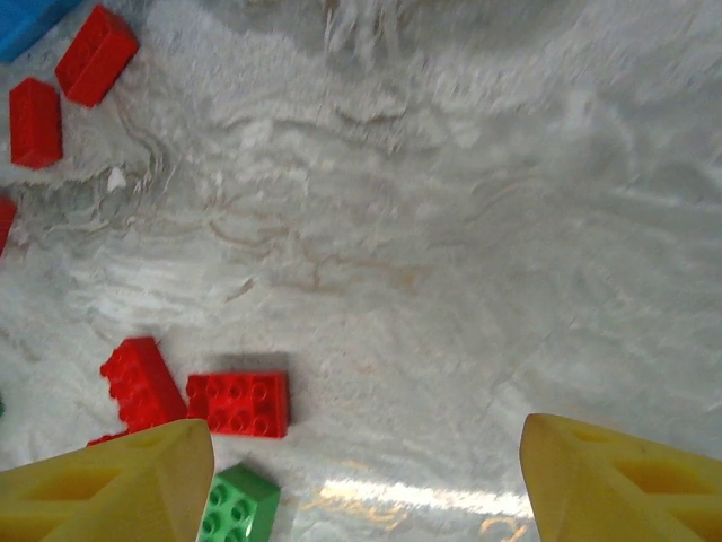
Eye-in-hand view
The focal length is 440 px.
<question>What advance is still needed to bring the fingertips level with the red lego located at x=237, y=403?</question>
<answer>0.107 m</answer>
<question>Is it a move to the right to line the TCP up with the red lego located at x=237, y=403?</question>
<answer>nope</answer>
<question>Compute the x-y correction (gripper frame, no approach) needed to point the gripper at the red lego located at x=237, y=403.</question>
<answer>left by 0.065 m and down by 0.087 m</answer>
